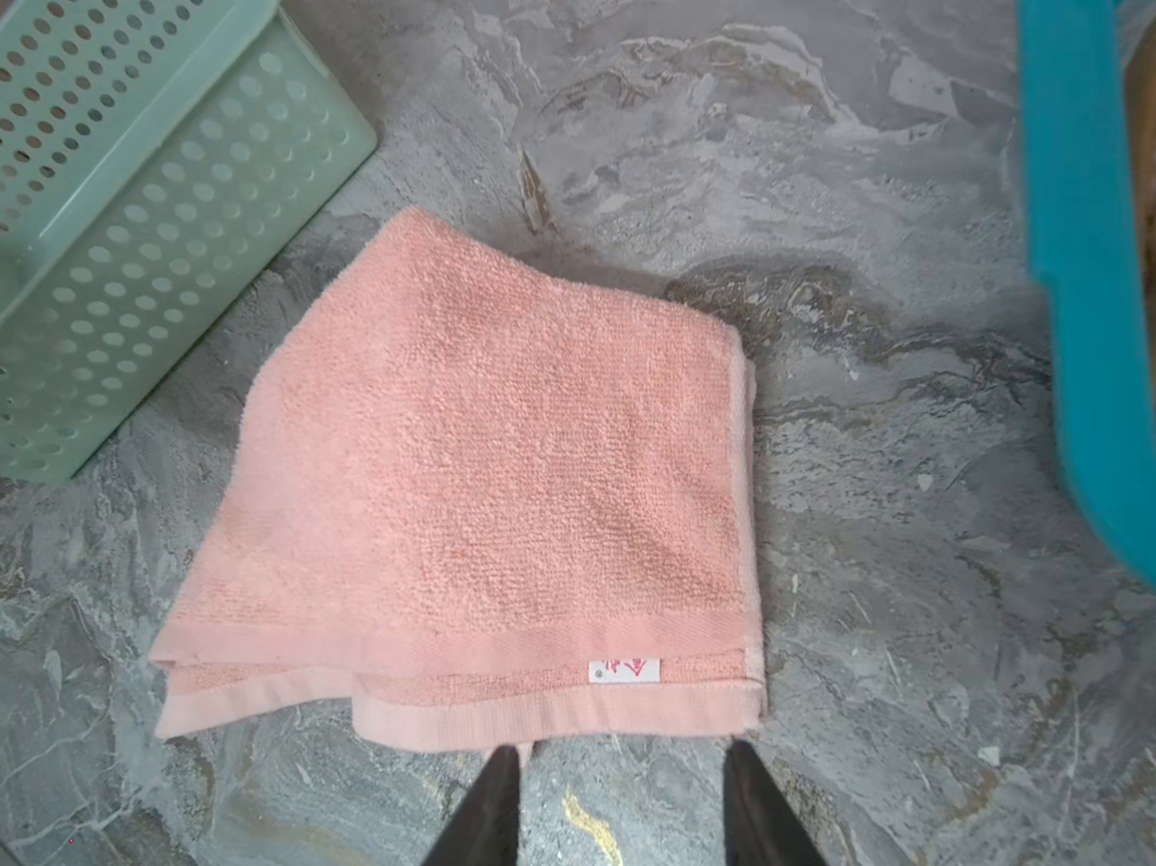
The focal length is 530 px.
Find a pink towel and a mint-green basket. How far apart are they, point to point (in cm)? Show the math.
Pink towel: at (483, 525), depth ≈ 20.1 cm
Mint-green basket: at (143, 94), depth ≈ 42.6 cm
Gap in the image plane ≈ 44.4 cm
Depth gap = 42.6 − 20.1 = 22.5 cm
Straight-line distance = √(gap in the image plane² + depth gap²) = √(44.4² + 22.5²) = 49.8 cm
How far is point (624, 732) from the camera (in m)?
0.207
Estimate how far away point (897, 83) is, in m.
0.232
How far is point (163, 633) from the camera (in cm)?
25.5
